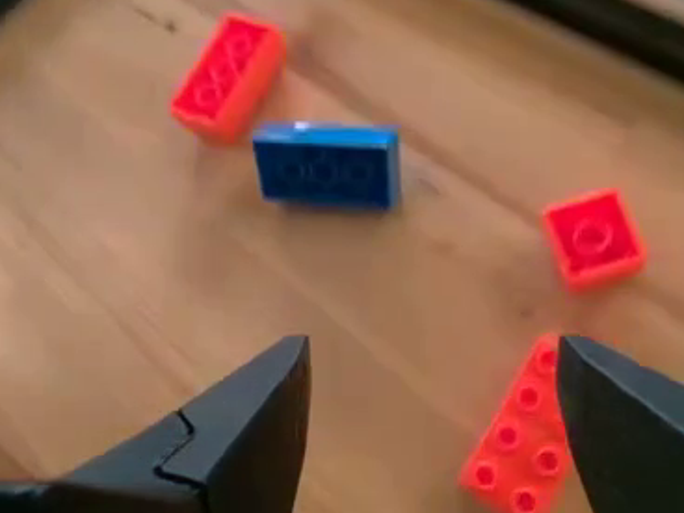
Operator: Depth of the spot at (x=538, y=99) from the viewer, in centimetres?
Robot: 28.7
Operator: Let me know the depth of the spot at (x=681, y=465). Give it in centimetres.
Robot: 6.7
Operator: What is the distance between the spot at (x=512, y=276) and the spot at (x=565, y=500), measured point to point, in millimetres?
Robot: 92
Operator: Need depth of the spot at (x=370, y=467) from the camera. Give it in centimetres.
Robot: 24.5
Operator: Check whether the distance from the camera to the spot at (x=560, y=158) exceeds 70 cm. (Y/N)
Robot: N
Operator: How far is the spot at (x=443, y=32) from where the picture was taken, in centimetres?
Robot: 31.6
